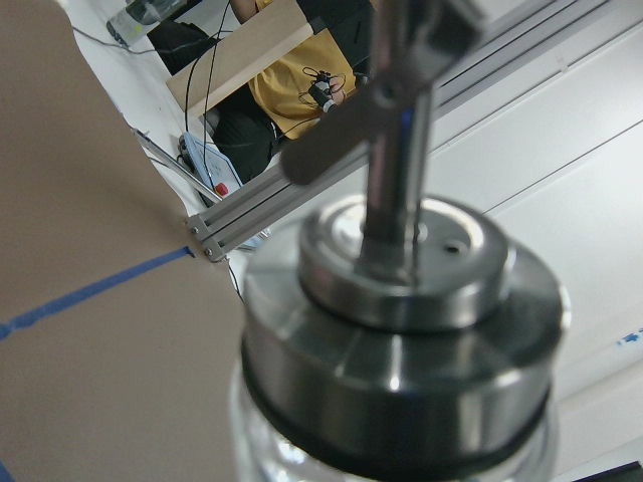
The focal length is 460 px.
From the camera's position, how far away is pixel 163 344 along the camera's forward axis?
434 mm

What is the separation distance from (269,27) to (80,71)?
2.297 feet

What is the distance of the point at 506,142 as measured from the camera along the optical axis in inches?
93.30

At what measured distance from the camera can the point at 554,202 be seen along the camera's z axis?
2379mm

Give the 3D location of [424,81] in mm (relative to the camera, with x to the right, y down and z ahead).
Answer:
(28, -44, 129)

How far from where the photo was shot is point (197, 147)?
1.073 meters

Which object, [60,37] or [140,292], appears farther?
[60,37]

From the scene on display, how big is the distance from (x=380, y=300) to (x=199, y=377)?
0.372m

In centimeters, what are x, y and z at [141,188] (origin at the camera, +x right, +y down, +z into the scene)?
(-22.0, -6.2, 56.3)

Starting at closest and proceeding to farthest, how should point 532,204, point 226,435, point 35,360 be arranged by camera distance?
point 35,360 < point 226,435 < point 532,204

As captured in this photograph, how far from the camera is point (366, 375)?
0.126 m

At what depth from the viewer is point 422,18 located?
0.124m

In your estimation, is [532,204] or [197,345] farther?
[532,204]

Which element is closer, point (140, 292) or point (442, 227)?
point (442, 227)

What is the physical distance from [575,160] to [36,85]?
243.5cm

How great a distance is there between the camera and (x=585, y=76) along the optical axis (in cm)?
228.2

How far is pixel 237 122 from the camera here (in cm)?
152.1

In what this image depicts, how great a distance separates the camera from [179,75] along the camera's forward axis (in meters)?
1.218

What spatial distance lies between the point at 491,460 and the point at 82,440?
10.83 inches

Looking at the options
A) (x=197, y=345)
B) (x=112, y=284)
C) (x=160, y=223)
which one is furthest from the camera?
(x=160, y=223)

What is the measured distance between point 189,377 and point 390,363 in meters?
0.361

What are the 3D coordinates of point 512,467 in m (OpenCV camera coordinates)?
(0.061, 0.073, 0.148)

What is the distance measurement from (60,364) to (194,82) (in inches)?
40.83
